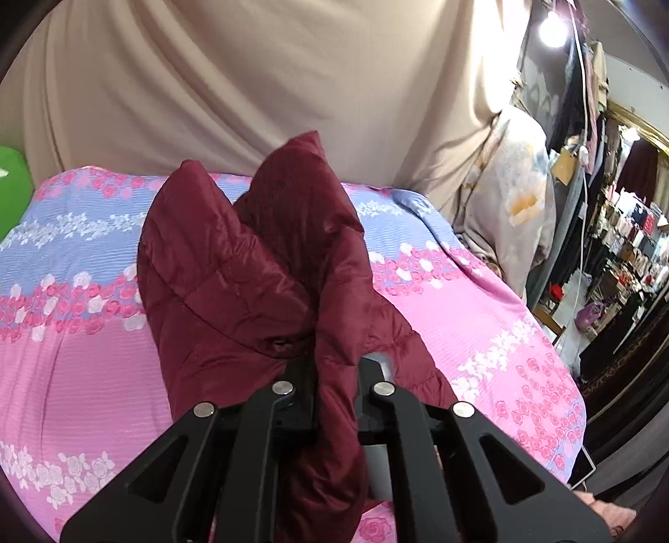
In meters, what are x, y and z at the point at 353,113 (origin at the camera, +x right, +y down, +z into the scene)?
(0.049, -0.396, 0.543)

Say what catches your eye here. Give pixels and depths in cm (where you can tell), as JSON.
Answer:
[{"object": "maroon quilted puffer jacket", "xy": [234, 284]}, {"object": "pink-and-blue floral bedspread", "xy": [472, 301], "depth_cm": 55.3}]

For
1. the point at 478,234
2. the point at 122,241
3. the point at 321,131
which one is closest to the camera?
the point at 122,241

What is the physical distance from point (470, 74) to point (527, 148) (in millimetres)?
278

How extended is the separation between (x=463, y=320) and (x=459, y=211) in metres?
0.426

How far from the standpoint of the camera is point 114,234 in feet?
1.190

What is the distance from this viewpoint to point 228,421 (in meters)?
0.063

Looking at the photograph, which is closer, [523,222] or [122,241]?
[122,241]

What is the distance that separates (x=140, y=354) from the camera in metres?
0.249

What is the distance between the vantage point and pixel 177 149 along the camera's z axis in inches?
17.84

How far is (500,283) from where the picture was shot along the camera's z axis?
1.956 ft

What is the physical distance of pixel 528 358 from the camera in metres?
0.443

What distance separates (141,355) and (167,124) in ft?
1.510

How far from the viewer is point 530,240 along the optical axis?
0.576 metres

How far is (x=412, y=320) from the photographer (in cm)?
44.2

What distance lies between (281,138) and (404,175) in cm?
39.4

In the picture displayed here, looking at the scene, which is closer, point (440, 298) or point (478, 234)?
point (440, 298)

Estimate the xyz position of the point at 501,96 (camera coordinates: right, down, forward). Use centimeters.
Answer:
(58.5, -62.1, 59.1)
